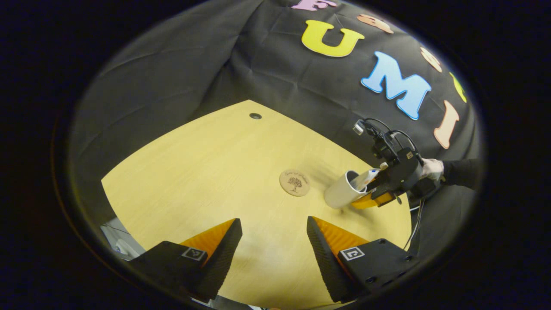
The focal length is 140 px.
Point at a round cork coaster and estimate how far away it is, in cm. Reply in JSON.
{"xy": [295, 183], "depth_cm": 41.2}
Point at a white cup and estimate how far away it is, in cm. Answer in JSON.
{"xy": [342, 194], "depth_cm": 33.3}
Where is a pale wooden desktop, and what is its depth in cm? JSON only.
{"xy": [206, 172], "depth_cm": 33.9}
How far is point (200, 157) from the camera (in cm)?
36.6
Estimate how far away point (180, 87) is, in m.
0.569
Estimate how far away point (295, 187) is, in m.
0.401
